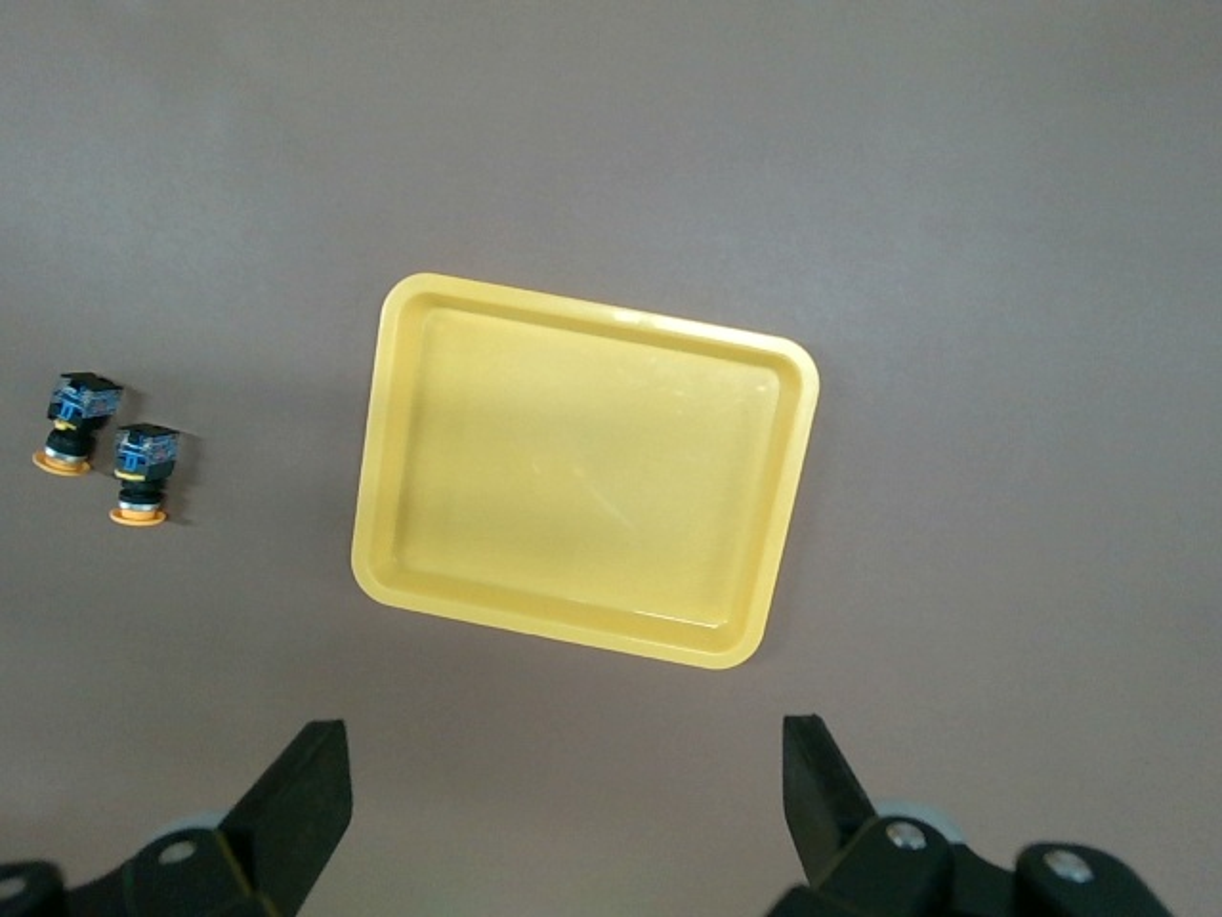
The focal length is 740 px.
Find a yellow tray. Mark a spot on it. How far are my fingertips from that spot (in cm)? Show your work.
Where the fingertips would meet: pixel (567, 730), depth ≈ 16.4 cm
Yellow tray: pixel (583, 467), depth ≈ 59.2 cm
Forward = object depth - fingertip depth = 59.2 - 16.4 = 42.8 cm
Right of the fingertips ≈ -1.5 cm
Down from the fingertips ≈ -5.5 cm
Total distance = √(forward² + right² + down²) = √(42.8² + (-1.5)² + (-5.5)²) = 43.2 cm
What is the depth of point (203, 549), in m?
0.625
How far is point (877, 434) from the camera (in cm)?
57.1
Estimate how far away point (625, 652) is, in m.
0.585
